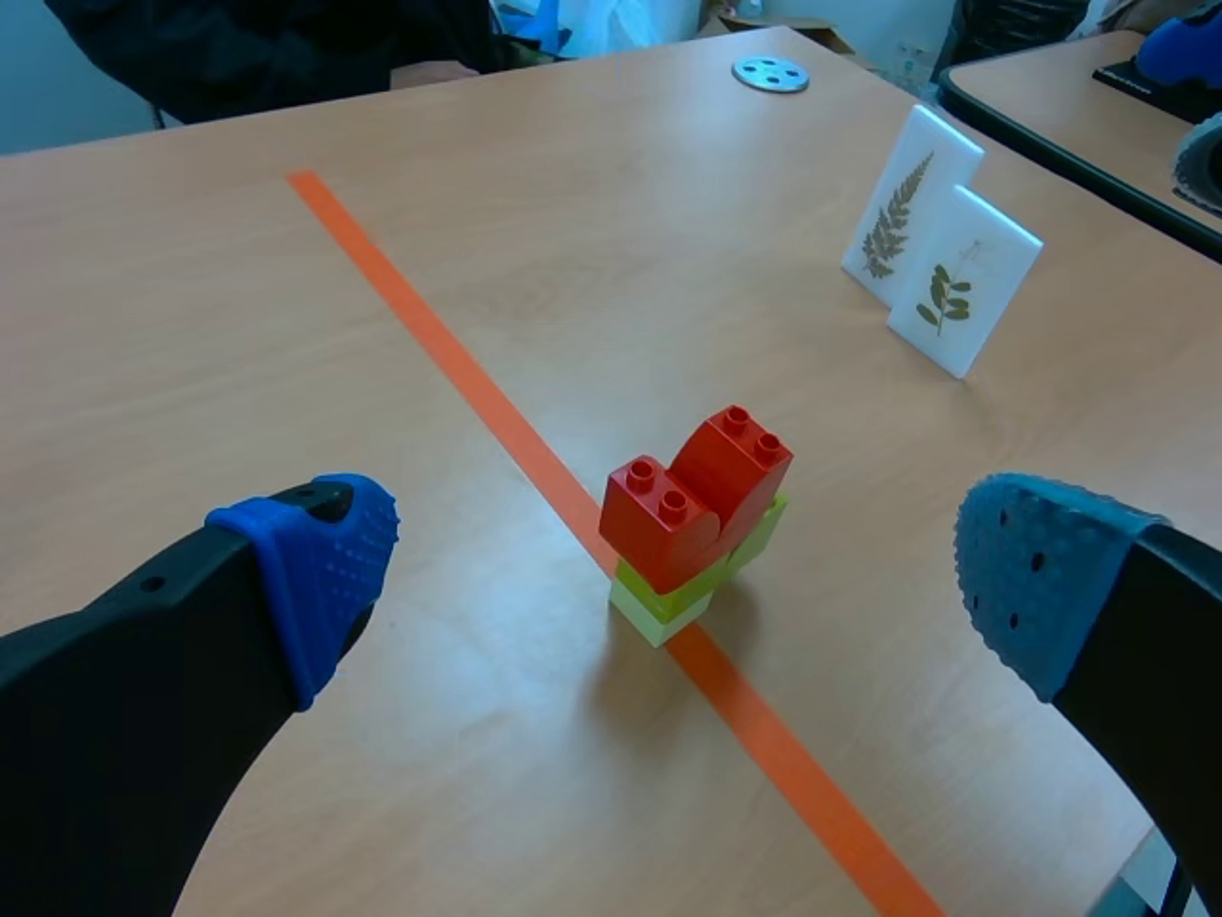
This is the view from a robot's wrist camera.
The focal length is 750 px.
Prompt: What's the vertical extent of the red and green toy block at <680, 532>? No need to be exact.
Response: 97 mm

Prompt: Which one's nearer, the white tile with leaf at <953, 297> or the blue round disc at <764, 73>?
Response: the white tile with leaf

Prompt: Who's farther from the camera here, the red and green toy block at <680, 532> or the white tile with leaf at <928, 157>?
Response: the white tile with leaf

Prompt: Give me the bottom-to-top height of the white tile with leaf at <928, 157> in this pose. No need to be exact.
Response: 105 mm

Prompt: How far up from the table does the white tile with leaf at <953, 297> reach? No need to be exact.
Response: 89 mm

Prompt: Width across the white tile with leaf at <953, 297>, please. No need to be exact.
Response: 56 mm

